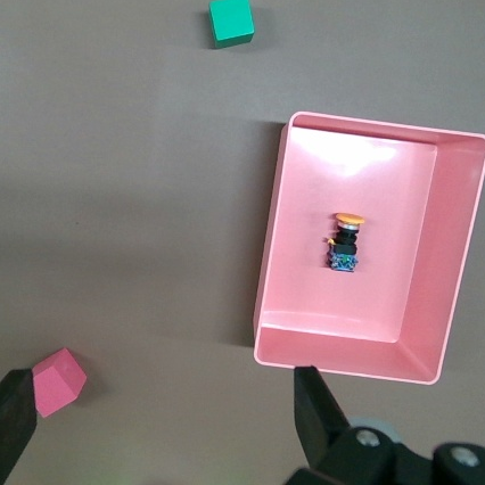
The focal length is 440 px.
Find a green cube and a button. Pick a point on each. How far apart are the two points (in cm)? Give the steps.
Green cube: at (230, 21), depth ≈ 55.1 cm
Button: at (346, 243), depth ≈ 61.2 cm
Offset across the image ≈ 32.8 cm
Depth offset = 61.2 − 55.1 = 6.1 cm
Total distance = √(offset across the image² + depth offset²) = √(32.8² + 6.1²) = 33.4 cm
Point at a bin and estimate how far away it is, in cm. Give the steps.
Pixel: (270, 252)
Edges: (266, 233), (464, 264)
Size in the image = √((464 − 266)² + (264 − 233)²) = 200 px
True size ≈ 25.0 cm
Depth = focal length × true size ÷ size in the image = 440 × 25.0 ÷ 200 = 55.0 cm
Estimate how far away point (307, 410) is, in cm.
13.0
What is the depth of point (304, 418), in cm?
13.4
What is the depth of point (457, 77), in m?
0.601
